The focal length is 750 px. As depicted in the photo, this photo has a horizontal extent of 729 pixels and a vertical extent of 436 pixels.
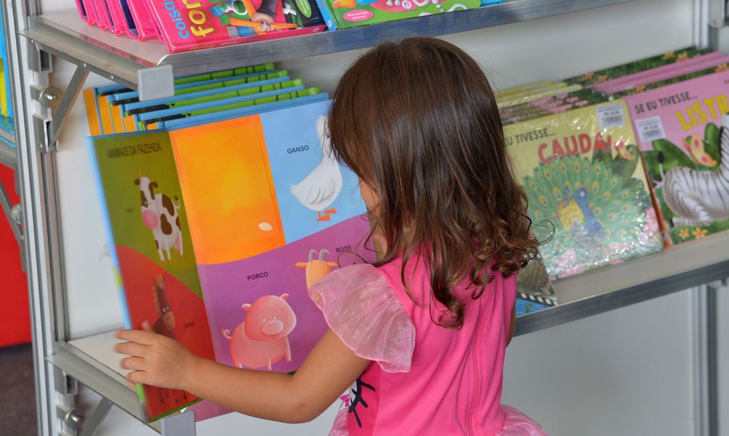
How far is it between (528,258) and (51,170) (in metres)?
0.78

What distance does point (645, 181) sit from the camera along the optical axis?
1.58 metres

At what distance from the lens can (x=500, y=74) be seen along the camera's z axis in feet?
5.37

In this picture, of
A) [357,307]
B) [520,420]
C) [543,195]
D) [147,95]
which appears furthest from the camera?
[543,195]

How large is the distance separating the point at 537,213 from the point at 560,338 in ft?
1.55

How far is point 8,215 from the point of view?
1259mm

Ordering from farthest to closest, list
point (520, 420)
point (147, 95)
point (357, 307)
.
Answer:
point (520, 420)
point (357, 307)
point (147, 95)

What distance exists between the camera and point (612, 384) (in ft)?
6.32

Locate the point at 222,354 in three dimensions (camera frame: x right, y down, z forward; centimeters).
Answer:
(-22, 21, 115)

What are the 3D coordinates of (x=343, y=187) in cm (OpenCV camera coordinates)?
(-4, -5, 128)

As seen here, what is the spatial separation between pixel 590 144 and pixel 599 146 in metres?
0.02

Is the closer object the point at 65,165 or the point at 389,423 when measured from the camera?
the point at 389,423

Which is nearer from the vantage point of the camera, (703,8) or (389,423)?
(389,423)

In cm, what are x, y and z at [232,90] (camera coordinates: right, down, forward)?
(-22, -22, 126)

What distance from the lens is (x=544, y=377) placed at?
1849mm

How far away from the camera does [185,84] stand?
124 cm

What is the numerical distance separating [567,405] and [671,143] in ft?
2.32

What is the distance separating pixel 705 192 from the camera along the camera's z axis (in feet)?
5.31

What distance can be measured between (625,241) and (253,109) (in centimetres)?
81

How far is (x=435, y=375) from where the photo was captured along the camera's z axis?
1.05 meters

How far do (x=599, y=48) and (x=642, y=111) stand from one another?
215 millimetres

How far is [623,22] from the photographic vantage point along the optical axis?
5.72 feet
